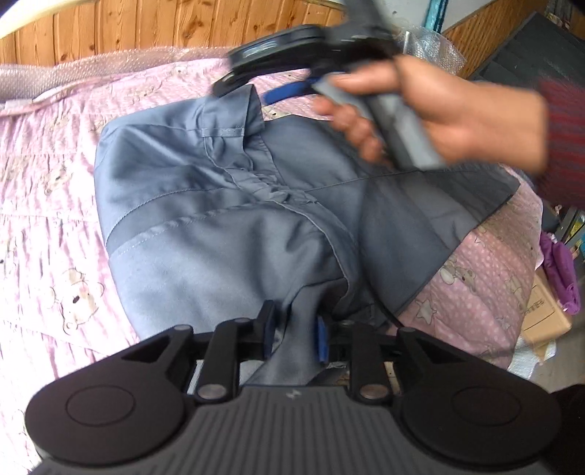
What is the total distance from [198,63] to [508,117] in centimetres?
60.8

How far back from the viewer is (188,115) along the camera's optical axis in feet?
0.81

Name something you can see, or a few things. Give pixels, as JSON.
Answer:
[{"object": "grey-blue work jacket", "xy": [219, 205]}, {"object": "dark shelf", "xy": [530, 48]}, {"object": "pink bedspread", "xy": [44, 205]}]

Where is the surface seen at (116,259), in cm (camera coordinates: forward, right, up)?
(15.4, -12.1, -1.1)

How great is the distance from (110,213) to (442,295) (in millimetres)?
303

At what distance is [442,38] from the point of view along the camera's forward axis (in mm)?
745

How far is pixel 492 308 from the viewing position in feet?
0.79

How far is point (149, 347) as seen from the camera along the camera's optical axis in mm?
75

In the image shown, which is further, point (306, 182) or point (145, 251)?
point (306, 182)

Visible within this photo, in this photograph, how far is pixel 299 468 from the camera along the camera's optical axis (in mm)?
37

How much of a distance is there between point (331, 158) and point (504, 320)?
0.947 feet

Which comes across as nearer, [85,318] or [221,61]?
[85,318]

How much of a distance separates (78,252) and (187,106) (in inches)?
7.26

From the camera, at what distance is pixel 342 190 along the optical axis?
28.6cm

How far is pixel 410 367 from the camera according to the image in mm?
70

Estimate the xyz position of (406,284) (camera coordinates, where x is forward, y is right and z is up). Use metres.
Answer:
(0.232, 0.103, -0.038)

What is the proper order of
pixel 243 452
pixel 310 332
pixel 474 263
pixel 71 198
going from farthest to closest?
pixel 474 263 > pixel 71 198 > pixel 310 332 > pixel 243 452

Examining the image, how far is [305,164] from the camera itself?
30.7 centimetres
